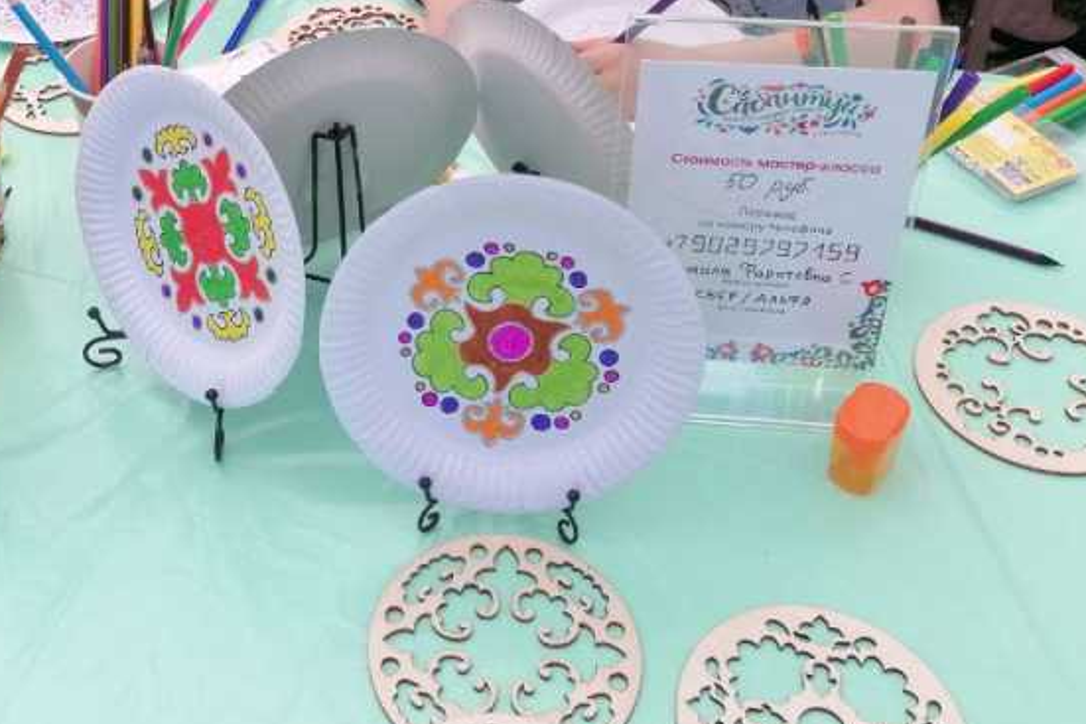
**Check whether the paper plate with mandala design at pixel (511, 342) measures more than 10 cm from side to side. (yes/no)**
yes

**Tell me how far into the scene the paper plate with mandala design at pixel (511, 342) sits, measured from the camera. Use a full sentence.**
The paper plate with mandala design at pixel (511, 342) appears at a camera distance of 84.9 cm.

